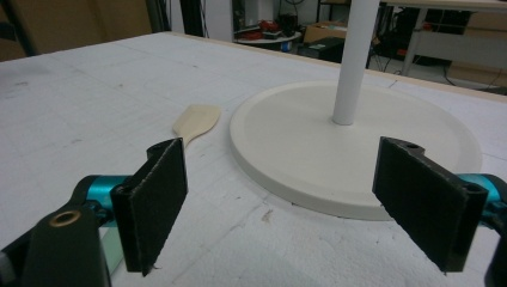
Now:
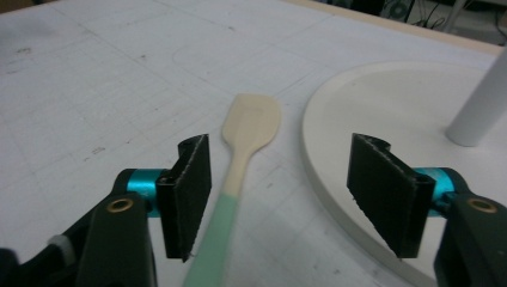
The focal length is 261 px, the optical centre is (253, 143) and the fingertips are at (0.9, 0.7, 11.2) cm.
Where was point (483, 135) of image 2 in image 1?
[352, 114]
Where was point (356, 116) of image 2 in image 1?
[273, 113]
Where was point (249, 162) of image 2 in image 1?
[189, 143]
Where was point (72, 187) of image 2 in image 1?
[52, 162]
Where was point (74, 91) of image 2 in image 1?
[61, 107]
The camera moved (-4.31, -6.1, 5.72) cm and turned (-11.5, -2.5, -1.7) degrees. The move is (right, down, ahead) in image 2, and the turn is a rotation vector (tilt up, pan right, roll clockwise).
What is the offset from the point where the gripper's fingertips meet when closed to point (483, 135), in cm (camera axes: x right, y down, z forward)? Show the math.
Same point in image 1: (352, 114)
Lens distortion: small
Corrected for the turn = (352, 114) rotated by (11.5, 2.5, 1.7) degrees = (372, 61)
Parallax in x = 372 - 483 = -111 px
Pixels from centre = 372 - 253 = 119 px
Depth = (focal length × move right - pixels from centre × move ahead) / parallax = (261 × (-4.31) - 119 × 5.72) / (-111) = (-1124.91 - 680.68) / (-111) = -1805.59 / (-111) = 16.3 cm
Right of the camera ≈ 14.6 cm
Down from the camera ≈ -0.5 cm
From the fingertips = (right, down, depth) - fingertips = (14.6, -0.5, 16.3) - (0.9, 0.7, 11.2) = (13.7, -1.2, 5.1) cm
Between the fingers? no
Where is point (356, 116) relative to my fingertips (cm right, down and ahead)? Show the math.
Same point in image 1: (273, 113)
Lens distortion: small
Corrected for the turn = (273, 113) rotated by (11.5, 2.5, 1.7) degrees = (287, 58)
Parallax in x = 287 - 356 = -69 px
Pixels from centre = 287 - 253 = 34 px
Depth = (focal length × move right - pixels from centre × move ahead) / parallax = (261 × (-4.31) - 34 × 5.72) / (-69) = (-1124.91 - 194.48) / (-69) = -1319.39 / (-69) = 19.1 cm
Right of the camera = (x - centre x) × depth / focal length = (356 - 253) × 19.1 / 261 = 7.5 cm
Down from the camera = (y - centre y) × depth / focal length = (116 - 143) × 19.1 / 261 = -2.0 cm
From the fingertips = (right, down, depth) - fingertips = (7.5, -2.0, 19.1) - (0.9, 0.7, 11.2) = (6.6, -2.7, 7.9) cm
Between the fingers? no
